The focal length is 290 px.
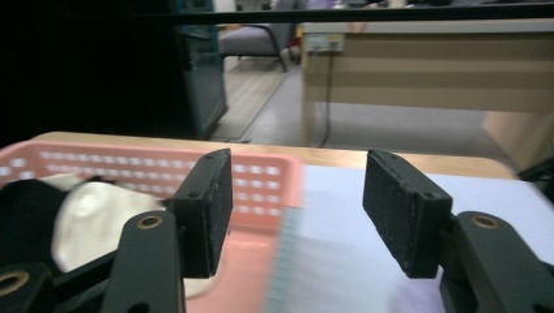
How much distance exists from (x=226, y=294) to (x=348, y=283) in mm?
98

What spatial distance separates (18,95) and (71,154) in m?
1.166

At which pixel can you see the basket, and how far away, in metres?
(261,176), 0.253 metres

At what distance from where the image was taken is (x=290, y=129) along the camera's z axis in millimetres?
1918

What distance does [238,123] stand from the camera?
206.1 centimetres

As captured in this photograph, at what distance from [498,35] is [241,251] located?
146.6cm

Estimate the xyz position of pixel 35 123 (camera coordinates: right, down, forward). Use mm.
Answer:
(-1000, -137, 1172)

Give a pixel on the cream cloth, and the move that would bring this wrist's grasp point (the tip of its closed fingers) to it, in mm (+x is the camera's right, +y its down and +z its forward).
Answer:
(98, 215), offset (-149, 40, 110)

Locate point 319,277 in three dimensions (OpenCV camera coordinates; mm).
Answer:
(36, 101, 237)

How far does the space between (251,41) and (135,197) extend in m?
3.052

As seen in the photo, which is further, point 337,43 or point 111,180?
point 337,43

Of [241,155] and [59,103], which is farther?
[59,103]

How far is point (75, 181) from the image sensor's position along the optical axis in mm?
282

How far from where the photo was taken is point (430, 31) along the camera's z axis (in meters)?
1.211

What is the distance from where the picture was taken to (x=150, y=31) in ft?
4.042

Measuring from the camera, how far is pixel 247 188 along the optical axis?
26.2 cm

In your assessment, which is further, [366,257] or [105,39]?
[105,39]

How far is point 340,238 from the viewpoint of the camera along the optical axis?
0.890 feet

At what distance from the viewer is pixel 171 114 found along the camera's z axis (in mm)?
1446
